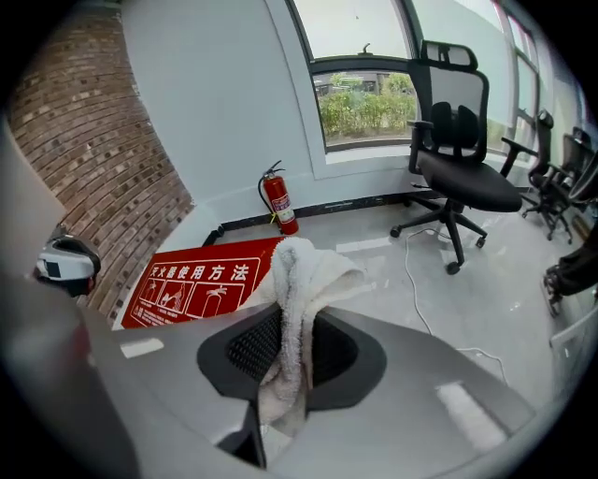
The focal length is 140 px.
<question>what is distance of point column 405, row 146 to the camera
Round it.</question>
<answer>~86 cm</answer>
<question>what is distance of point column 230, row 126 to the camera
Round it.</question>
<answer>~71 cm</answer>
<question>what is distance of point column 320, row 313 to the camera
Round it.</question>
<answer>~8 cm</answer>
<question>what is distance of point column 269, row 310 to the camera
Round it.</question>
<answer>~9 cm</answer>
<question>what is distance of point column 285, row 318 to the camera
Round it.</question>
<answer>~9 cm</answer>
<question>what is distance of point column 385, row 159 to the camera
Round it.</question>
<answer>~77 cm</answer>
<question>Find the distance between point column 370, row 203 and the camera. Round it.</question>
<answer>~100 cm</answer>
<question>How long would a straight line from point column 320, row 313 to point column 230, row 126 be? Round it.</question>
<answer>~105 cm</answer>
